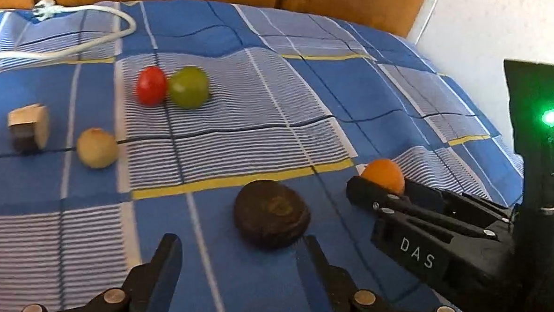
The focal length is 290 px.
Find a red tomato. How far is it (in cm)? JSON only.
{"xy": [150, 85], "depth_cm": 20.6}
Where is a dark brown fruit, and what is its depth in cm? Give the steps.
Pixel: (271, 213)
Edge pixels: (252, 246), (286, 186)
Apparent size = sqrt((286 - 252)^2 + (246 - 186)^2) = 69 px
Actual size ≈ 3.6 cm
Distance = focal length * actual size / apparent size = 290 * 3.6 / 69 = 15.1 cm
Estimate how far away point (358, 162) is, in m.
0.219
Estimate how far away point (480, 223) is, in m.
0.133
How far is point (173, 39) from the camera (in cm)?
28.6
